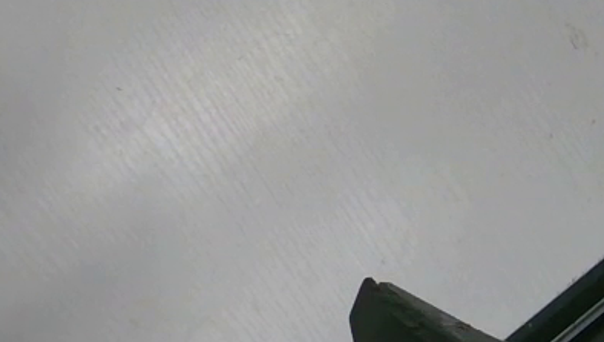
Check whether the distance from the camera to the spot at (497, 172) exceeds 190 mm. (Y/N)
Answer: Y.
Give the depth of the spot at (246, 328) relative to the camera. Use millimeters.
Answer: About 342 mm.
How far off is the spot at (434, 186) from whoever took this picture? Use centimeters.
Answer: About 37.6 cm.
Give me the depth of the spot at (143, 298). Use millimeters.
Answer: About 323 mm.
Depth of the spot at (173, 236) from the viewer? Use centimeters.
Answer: About 32.7 cm.
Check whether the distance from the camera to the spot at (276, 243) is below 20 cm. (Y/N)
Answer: N.
